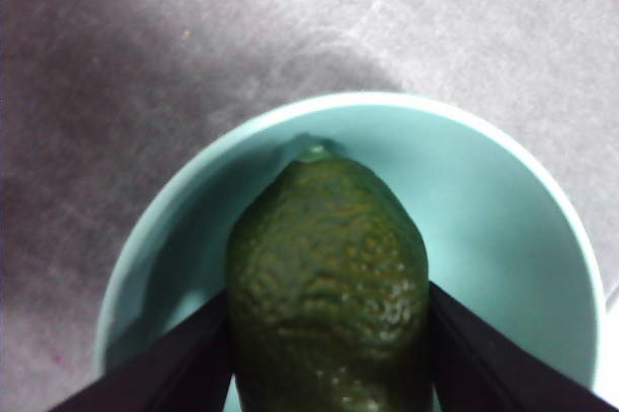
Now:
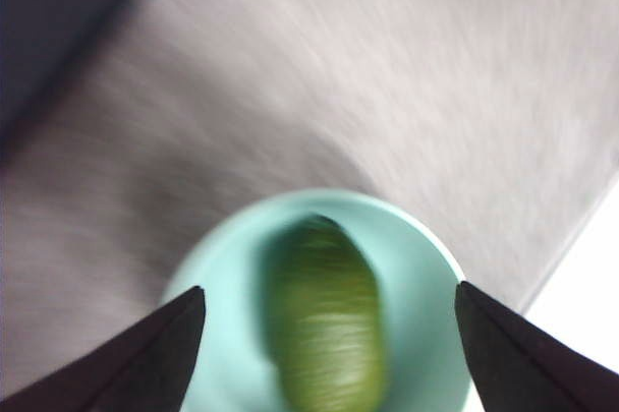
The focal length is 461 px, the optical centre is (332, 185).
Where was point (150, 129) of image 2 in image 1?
[114, 31]
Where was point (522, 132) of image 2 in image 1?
out of view
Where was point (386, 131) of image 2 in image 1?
[443, 47]
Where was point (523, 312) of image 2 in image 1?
[617, 297]
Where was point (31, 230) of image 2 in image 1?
out of view
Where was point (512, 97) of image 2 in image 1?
[611, 7]
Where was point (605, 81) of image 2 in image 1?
out of view
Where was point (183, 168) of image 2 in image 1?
[162, 88]
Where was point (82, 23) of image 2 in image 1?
out of view
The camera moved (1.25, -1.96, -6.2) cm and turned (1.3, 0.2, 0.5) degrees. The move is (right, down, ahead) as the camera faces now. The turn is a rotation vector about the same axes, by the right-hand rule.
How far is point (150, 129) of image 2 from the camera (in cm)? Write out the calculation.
Same point in image 1: (114, 31)
Lens distortion: small
With the camera's turn undone = (114, 31) rotated by (-1.3, -0.2, -0.5) degrees = (112, 44)
Shift in y = 44 - 129 = -85 px
Pixels from centre = 44 - 185 = -141 px
Depth = (focal length * move down - pixels from centre * move ahead) / shift = (461 * (-1.96) - (-141) * (-6.2)) / (-85) = (-903.56 - 874.2) / (-85) = -1777.76 / (-85) = 20.9 cm
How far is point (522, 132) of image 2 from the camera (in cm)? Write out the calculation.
Same point in image 1: out of view, so can't triangulate
Depth by eye ≈ 24.6 cm
